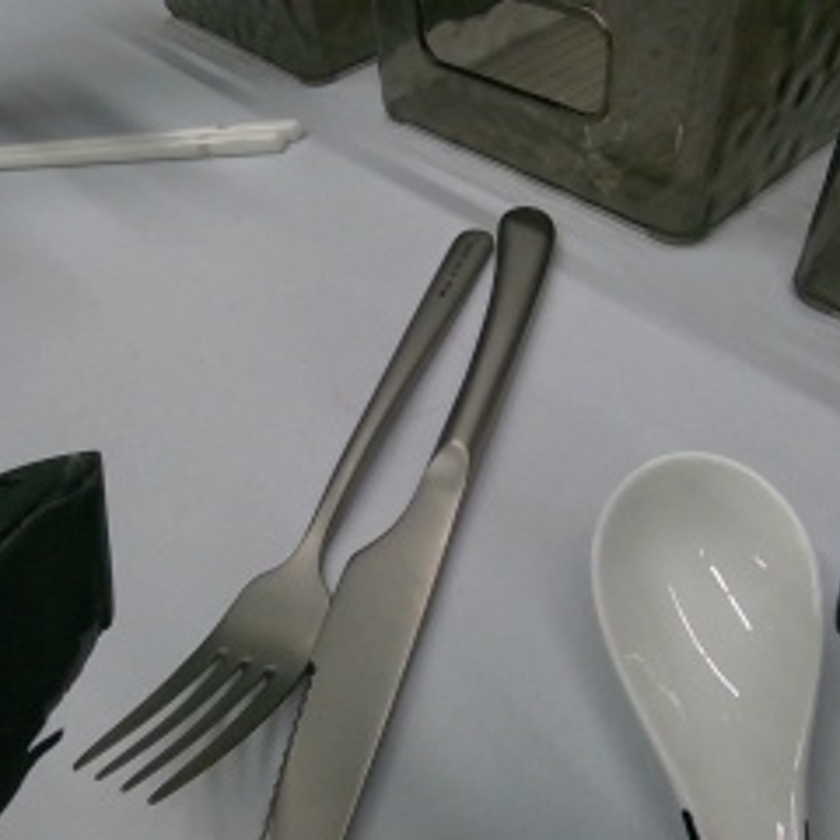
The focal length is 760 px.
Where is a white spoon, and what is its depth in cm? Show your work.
Location: (708, 614)
Edge pixels: (607, 645), (820, 645)
Size in the image = 820 - 607 = 213 px
Actual size ~ 3.7 cm
Depth = focal length * actual size / size in the image = 760 * 3.7 / 213 = 13.2 cm
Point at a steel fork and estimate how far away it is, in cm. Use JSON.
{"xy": [299, 596], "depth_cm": 16.7}
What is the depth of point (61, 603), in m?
0.07
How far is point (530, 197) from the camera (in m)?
0.26
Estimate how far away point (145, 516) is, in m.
0.19
